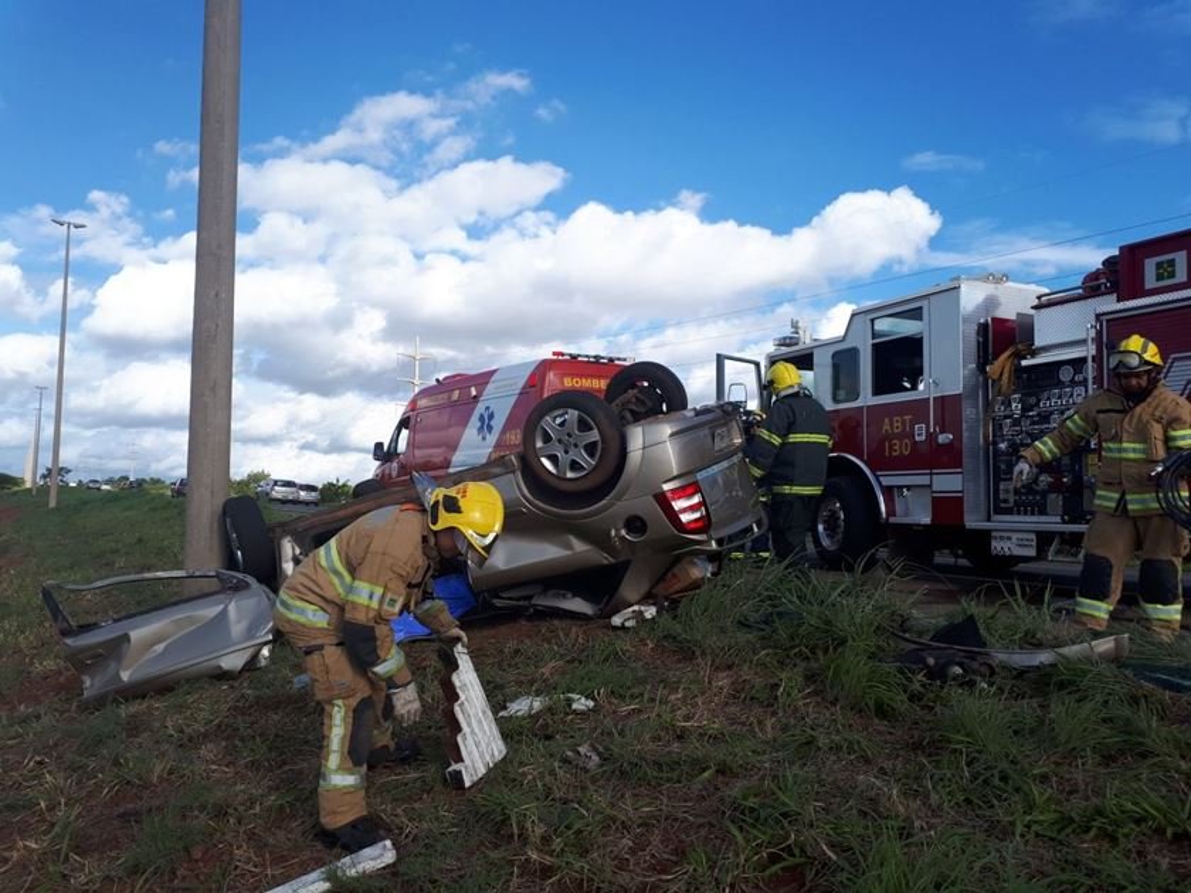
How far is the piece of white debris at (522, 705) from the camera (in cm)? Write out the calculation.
Edges: (499, 710), (545, 707)
Actual span ~ 19.6 cm
Span in pixels = sqrt((545 - 499)**2 + (710 - 707)**2) = 46 px
Focal length ~ 970 px
Distance = focal length * actual span / span in pixels = 970 * 19.6 / 46 = 413.3 cm
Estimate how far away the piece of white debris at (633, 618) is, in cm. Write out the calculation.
Edges: (611, 626), (656, 606)
Actual span ~ 26.3 cm
Span in pixels = sqrt((656 - 611)**2 + (626 - 606)**2) = 49 px
Distance = focal length * actual span / span in pixels = 970 * 26.3 / 49 = 520.6 cm
